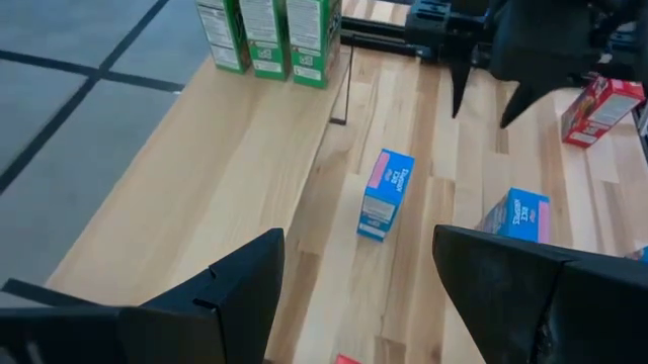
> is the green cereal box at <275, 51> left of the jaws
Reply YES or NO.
YES
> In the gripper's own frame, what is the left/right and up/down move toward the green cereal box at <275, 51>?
left 73 mm, up 73 mm
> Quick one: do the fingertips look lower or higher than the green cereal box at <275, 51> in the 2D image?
lower
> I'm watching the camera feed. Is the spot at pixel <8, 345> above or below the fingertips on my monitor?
below
